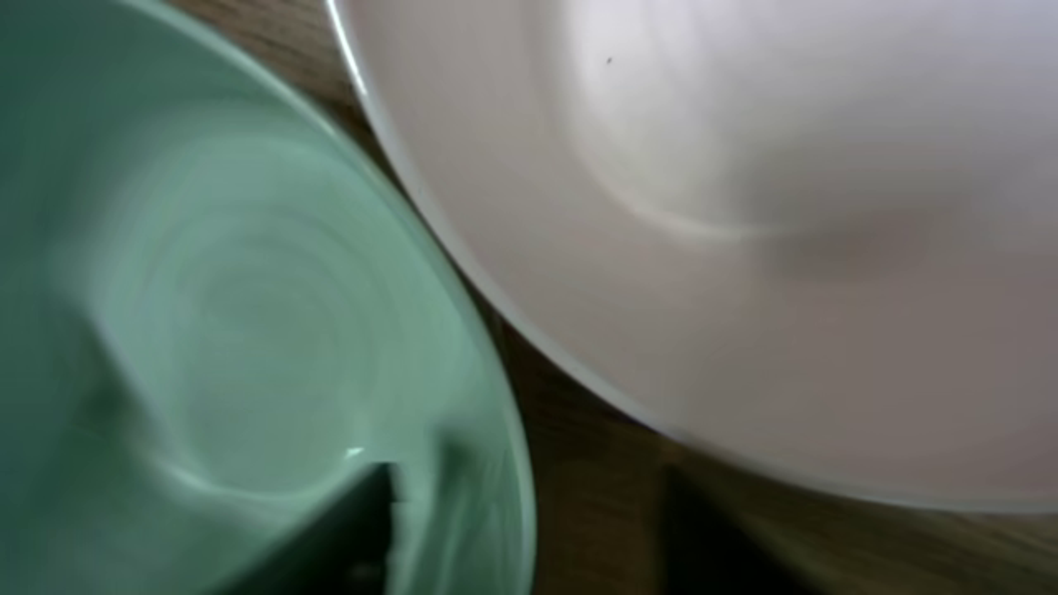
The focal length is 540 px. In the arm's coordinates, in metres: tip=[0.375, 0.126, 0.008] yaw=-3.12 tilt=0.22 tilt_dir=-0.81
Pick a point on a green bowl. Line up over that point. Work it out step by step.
Green bowl: at (248, 352)
Going straight down, the gripper lands at: (538, 435)
Gap right in the picture ≈ -0.061 m
Gap up in the picture ≈ 0.016 m
Picture right, in the arm's axes = (cos(yaw), sin(yaw)) = (cos(-3.12), sin(-3.12)) = (-1.000, -0.022)
Picture up, in the arm's axes = (-sin(yaw), cos(yaw)) = (0.022, -1.000)
Move = gap right × picture right + gap up × picture up = -0.061 × (-1.000, -0.022) + 0.016 × (0.022, -1.000) = (0.061, -0.015) m
Target = tip + move = (0.375, 0.126) + (0.061, -0.015) = (0.436, 0.111) m
Distance to move = √(0.061² + (-0.015)²) = 0.063 m
Lined up already (within 0.02 m)? 0.063 ≥ 0.02, so no
